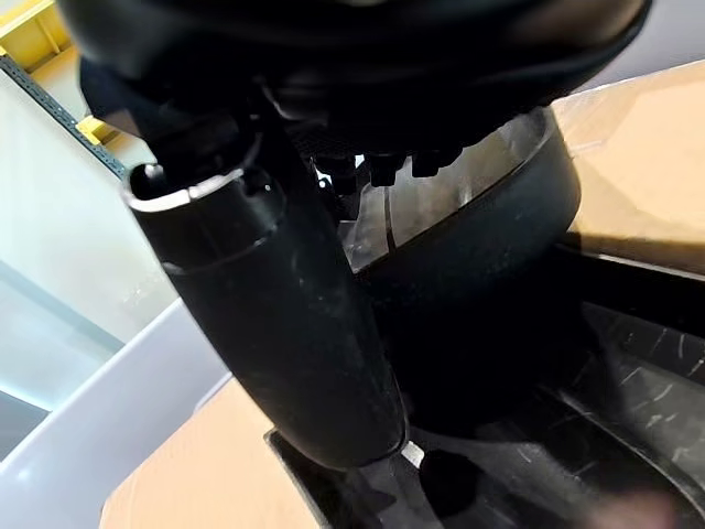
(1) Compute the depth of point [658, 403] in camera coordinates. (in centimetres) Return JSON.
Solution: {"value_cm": 10.7}
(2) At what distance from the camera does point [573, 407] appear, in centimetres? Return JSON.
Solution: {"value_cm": 12.0}
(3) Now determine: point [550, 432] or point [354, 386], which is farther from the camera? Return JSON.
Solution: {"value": "point [550, 432]"}
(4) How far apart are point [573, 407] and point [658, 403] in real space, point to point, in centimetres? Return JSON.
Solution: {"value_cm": 2.4}
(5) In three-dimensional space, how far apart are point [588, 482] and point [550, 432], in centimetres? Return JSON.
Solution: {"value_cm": 1.8}
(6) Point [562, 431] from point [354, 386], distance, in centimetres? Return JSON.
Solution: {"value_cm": 9.3}
